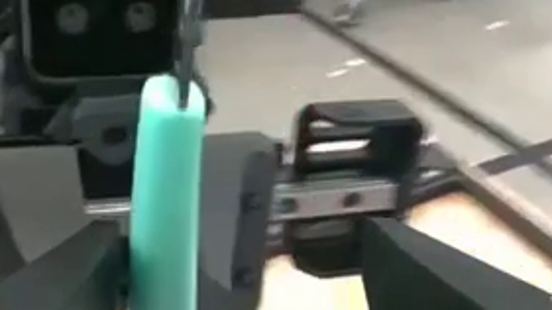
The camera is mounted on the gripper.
<question>How far is the handle seen at (167, 267) from where the picture was taken, in inches? A rough figure will do. Leave out the unit.</question>
<answer>4</answer>
<question>Find the depth of point (97, 265). Use inches. A rough figure will do. Leave out the unit.</question>
<answer>3</answer>
<question>what is distance of point (49, 189) to the camera
Use inches. A rough figure will do. Leave out the unit.</question>
<answer>6</answer>
<question>What is the depth value of point (384, 136), in inches? A rough figure will do. Leave out the unit.</question>
<answer>8</answer>
<question>Which one is more distant from the lens: point (529, 214) or point (330, 164)?</question>
<answer>point (529, 214)</answer>
<question>Can you measure point (444, 219) to the handle seen at (167, 267), in inches? A rough figure will do. Leave out the unit.</question>
<answer>29</answer>
